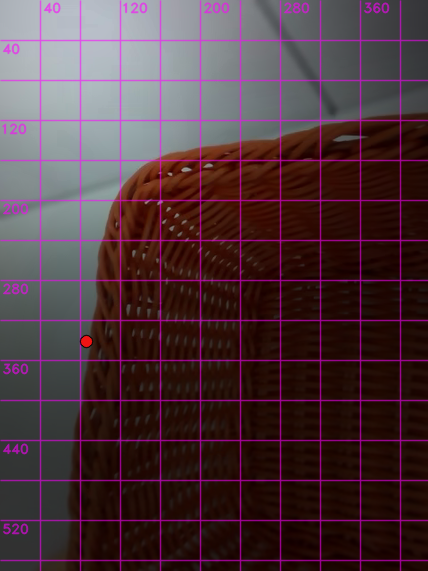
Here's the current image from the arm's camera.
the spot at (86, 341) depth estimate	48 cm.
